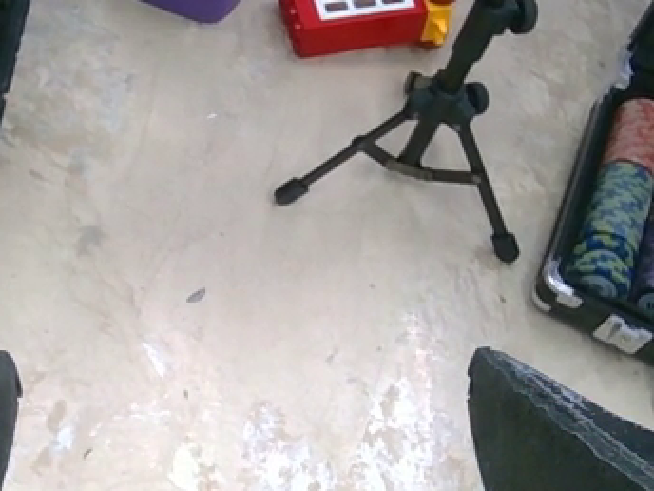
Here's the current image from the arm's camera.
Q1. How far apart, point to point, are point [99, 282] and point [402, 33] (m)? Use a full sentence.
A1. A string stretched from point [99, 282] to point [402, 33] would measure 0.311 metres.

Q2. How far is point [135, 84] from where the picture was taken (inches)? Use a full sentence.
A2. The range from the camera to point [135, 84] is 23.2 inches.

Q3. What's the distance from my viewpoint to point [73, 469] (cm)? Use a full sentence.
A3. From the lens, point [73, 469] is about 43.4 centimetres away.

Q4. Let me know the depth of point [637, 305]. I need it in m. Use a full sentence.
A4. The z-distance from the camera to point [637, 305] is 0.550 metres.

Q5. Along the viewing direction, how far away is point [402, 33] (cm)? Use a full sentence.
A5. The camera sees point [402, 33] at a depth of 65.0 centimetres.

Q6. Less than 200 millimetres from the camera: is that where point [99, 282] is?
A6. no

